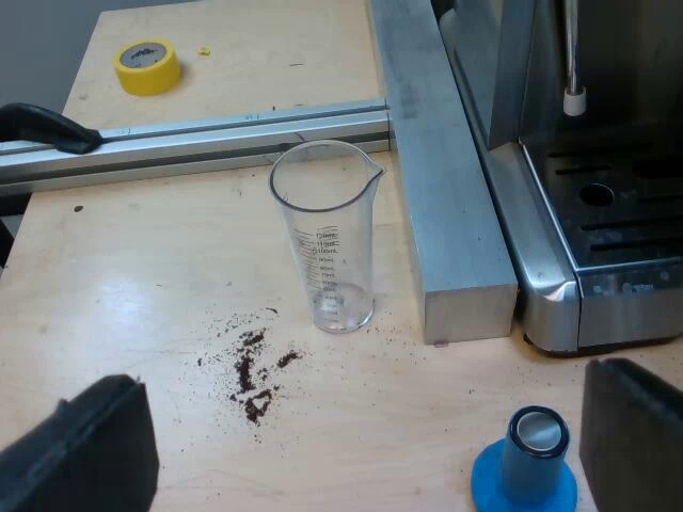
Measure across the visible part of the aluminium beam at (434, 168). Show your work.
True size ≈ 5.1 cm
Edge pixels: (399, 174), (478, 161)
Apparent size = sqrt((478 - 399)^2 + (174 - 161)^2) = 80 px
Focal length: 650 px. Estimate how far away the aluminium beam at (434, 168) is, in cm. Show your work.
Depth = focal length * true size / apparent size = 650 * 5.1 / 80 = 41.4 cm
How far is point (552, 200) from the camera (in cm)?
38.0
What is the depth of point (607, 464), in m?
0.11
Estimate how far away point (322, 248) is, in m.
0.34
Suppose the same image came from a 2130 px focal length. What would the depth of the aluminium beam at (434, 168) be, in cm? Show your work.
Depth = focal length * true size / apparent size = 2130 * 5.1 / 80 = 135.8 cm
